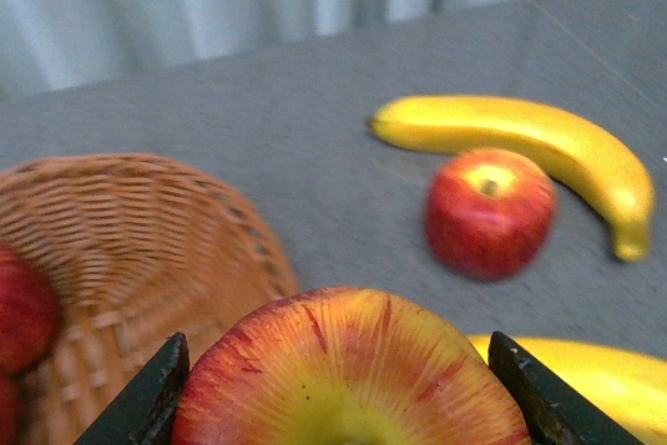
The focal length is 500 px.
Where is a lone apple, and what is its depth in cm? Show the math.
Pixel: (490, 210)
Endpoints: (467, 275), (509, 151)
Size in pixels = √((509 − 467)² + (275 − 151)²) = 131 px
Physical size ≈ 7.3 cm
Distance = focal length × physical size / size in pixels = 500 × 7.3 / 131 = 27.9 cm
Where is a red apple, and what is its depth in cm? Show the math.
Pixel: (353, 419)
Endpoints: (178, 408), (518, 408)
Size in pixels = 518 − 178 = 340 px
Physical size ≈ 5.4 cm
Distance = focal length × physical size / size in pixels = 500 × 5.4 / 340 = 7.9 cm
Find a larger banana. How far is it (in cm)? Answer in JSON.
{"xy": [609, 394], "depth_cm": 21.6}
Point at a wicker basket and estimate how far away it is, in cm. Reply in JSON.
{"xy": [136, 218], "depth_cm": 29.6}
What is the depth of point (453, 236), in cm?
26.7
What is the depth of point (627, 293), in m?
0.284
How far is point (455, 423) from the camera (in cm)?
7.3
